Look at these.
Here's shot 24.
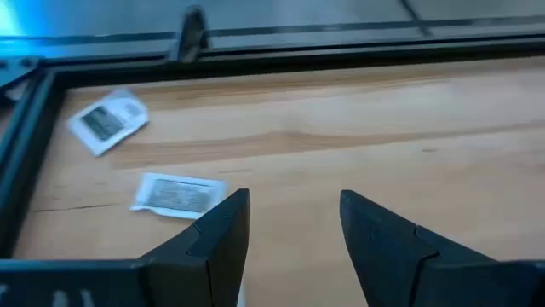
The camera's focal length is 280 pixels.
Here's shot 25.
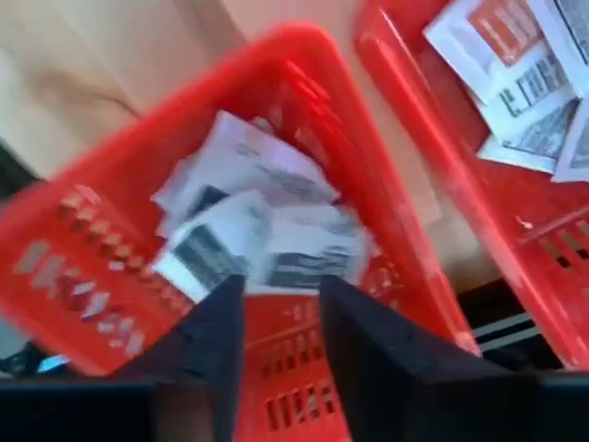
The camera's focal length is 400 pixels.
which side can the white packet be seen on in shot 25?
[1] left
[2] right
[2]
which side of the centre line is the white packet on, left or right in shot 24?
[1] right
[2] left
[2]
